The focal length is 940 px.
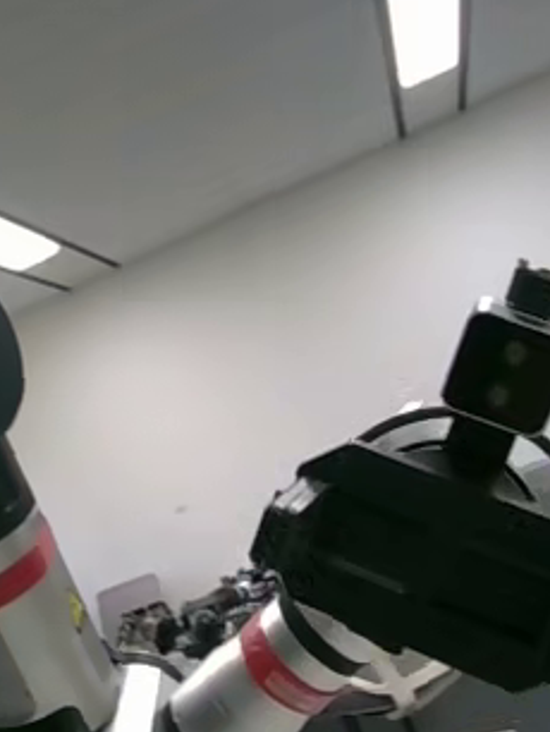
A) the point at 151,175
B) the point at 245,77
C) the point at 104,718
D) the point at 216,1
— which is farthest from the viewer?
the point at 151,175

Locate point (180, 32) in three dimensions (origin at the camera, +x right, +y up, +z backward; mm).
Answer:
(-321, 1114, -3258)

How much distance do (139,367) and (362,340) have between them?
126.4 cm

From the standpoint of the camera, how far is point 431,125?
199.76 inches

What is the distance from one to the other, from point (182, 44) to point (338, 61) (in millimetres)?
845

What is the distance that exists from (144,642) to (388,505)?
122.66 inches

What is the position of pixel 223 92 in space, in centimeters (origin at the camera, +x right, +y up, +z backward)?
(-20.8, 107.5, -382.9)

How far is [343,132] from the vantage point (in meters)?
4.727

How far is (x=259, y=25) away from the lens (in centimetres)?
341.1

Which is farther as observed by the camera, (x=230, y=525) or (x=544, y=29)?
(x=230, y=525)

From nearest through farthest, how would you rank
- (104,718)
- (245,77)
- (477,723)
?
1. (104,718)
2. (477,723)
3. (245,77)

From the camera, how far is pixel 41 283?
5217 millimetres

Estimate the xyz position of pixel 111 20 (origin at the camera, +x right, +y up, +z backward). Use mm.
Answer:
(-514, 1071, -3011)

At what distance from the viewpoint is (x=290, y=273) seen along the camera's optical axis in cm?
516.4

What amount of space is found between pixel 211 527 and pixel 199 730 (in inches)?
181.55

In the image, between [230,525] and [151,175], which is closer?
[151,175]

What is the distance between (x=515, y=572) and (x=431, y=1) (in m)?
3.753

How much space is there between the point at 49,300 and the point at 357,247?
1.816 metres

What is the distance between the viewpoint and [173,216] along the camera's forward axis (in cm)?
496.6

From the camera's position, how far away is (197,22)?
323.2 cm

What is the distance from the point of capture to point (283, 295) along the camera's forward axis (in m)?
5.163

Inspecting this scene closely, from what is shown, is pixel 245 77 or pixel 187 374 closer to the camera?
pixel 245 77

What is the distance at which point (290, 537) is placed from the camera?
1.161ft
